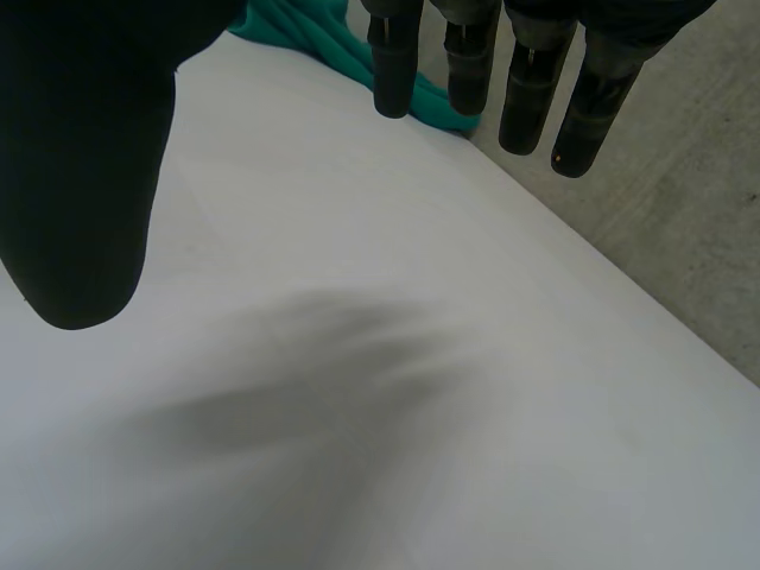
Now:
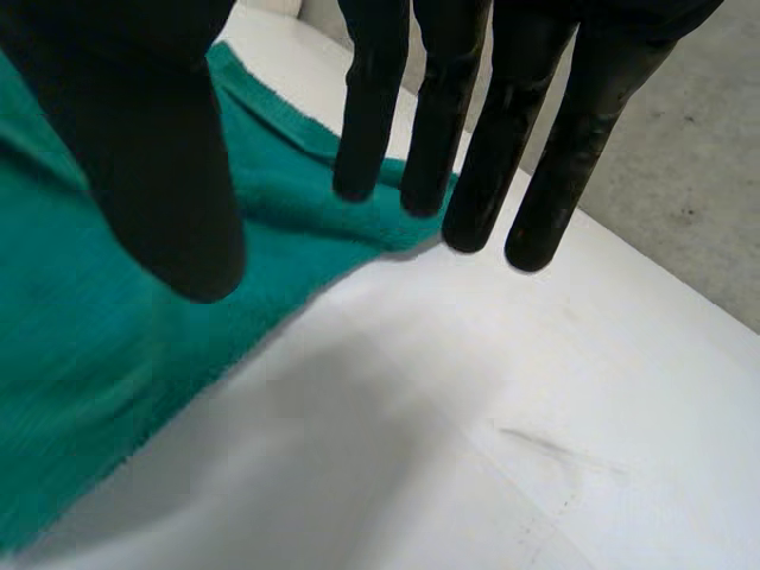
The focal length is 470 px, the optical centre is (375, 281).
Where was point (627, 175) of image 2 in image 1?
[710, 261]
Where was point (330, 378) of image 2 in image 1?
[277, 527]
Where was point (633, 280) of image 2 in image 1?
[711, 392]
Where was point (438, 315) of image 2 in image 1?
[457, 428]
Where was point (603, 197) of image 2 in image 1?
[678, 283]
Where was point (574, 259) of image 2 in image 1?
[639, 358]
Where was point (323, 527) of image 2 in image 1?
out of view
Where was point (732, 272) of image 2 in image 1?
out of view
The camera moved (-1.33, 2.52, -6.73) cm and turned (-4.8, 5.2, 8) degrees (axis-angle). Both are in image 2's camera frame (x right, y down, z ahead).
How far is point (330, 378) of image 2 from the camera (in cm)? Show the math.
Match in image 1: (277, 527)
Lens distortion: small
Corrected for the turn = (277, 527) rotated by (4.8, -5.2, -8) degrees = (269, 497)
Parallax in y = 497 − 378 = 119 px
Pixels from centre = 497 − 281 = 216 px
Depth = (focal length × move down − pixels from centre × move ahead) / parallax = (470 × 2.52 − 216 × (-6.73)) / 119 = (1184.4 − (-1453.68)) / 119 = 2638.08 / 119 = 22.2 cm
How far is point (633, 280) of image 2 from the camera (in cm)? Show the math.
Match in image 1: (711, 392)
Lens distortion: small
Corrected for the turn = (711, 392) rotated by (4.8, -5.2, -8) degrees = (655, 305)
Parallax in y = 305 − 280 = 25 px
Pixels from centre = 305 − 281 = 24 px
Depth = (focal length × move down − pixels from centre × move ahead) / parallax = (470 × 2.52 − 24 × (-6.73)) / 25 = (1184.4 − (-161.52)) / 25 = 1345.92 / 25 = 53.8 cm
